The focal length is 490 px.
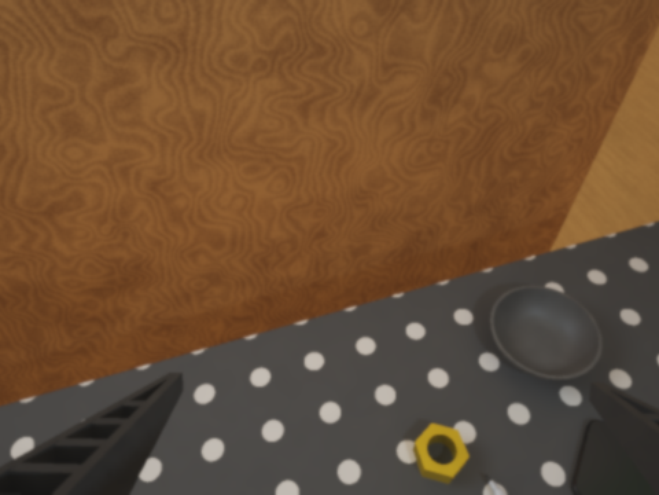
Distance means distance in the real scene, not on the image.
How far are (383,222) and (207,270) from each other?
11.16 inches

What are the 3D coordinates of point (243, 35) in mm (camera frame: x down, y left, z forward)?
(-216, 87, 500)

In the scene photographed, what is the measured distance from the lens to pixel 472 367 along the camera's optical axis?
0.47m

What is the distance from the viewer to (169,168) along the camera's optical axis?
1.937 ft

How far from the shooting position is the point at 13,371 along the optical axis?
0.78m

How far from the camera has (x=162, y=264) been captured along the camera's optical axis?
70.6cm

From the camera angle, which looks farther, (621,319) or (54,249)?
(54,249)

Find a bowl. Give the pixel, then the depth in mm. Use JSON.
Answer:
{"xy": [545, 333], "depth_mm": 486}

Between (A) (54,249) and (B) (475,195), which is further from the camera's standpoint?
(B) (475,195)

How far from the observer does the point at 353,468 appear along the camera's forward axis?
0.41 metres

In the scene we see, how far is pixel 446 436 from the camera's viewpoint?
41.0 centimetres

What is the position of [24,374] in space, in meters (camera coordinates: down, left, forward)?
(0.205, 0.493, 0.795)

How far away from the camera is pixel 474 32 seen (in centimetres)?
57.7

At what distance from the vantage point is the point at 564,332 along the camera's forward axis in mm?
484

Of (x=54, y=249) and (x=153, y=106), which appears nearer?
(x=153, y=106)

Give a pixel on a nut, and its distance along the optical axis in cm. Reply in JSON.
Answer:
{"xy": [451, 443], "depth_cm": 41.3}

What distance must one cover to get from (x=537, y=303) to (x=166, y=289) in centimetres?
52.3

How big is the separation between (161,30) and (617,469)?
1.839 ft

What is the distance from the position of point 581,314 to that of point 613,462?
0.13 meters
